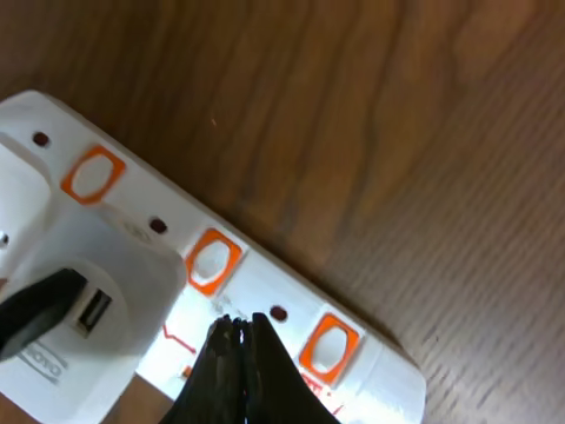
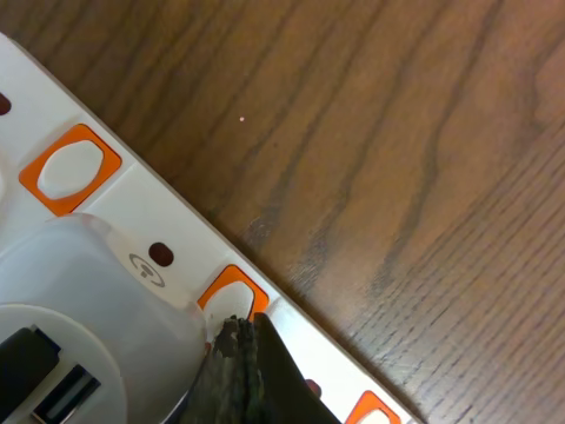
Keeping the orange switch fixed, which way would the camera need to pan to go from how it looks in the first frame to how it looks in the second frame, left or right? Right
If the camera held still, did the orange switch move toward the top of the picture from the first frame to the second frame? Yes
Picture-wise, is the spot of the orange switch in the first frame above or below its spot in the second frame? Below
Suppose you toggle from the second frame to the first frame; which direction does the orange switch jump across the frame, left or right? Right
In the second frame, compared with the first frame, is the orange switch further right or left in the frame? Left
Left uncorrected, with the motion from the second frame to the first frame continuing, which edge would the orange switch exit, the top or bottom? Bottom
